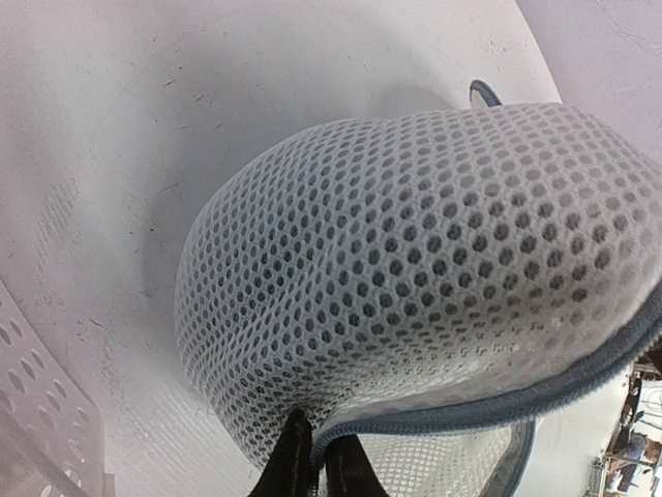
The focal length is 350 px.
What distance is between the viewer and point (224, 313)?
100 mm

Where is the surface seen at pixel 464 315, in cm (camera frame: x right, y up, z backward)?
(2.6, -1.3, -6.0)

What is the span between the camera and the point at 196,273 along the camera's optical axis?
0.111 metres

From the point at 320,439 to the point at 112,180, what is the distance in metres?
0.140

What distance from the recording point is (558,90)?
41.1 cm

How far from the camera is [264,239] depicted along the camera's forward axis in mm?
92

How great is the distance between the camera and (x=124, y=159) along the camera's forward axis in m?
0.144

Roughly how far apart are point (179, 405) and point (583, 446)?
66.5cm

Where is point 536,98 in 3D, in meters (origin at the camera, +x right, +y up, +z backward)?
(0.262, 0.177, -0.355)

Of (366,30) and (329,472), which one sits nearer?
(329,472)

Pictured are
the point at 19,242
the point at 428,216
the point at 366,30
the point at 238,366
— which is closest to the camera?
the point at 428,216

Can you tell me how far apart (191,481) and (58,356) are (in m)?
0.094

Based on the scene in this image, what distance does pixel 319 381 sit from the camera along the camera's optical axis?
0.079m

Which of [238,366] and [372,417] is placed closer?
[372,417]

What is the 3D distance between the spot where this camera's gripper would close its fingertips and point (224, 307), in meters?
0.044

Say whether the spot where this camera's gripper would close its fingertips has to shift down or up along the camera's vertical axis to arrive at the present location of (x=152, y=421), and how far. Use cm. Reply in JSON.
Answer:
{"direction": "down", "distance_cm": 3.5}

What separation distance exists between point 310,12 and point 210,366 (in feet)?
0.702

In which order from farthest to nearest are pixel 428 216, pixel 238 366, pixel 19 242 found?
1. pixel 19 242
2. pixel 238 366
3. pixel 428 216

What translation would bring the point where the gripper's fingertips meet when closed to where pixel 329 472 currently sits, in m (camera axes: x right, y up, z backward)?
(0.003, 0.000, 0.024)

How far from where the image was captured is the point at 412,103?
0.781ft

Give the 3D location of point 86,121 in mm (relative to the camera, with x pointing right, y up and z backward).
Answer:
(-111, 57, -135)

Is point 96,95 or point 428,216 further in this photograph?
point 96,95

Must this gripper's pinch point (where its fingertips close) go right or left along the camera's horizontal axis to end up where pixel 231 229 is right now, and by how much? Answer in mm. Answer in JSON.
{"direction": "left", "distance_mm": 26}

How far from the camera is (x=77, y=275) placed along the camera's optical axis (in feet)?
0.433

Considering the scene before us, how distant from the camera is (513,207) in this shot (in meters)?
0.057

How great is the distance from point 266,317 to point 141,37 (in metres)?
0.161

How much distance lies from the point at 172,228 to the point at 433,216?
130 millimetres
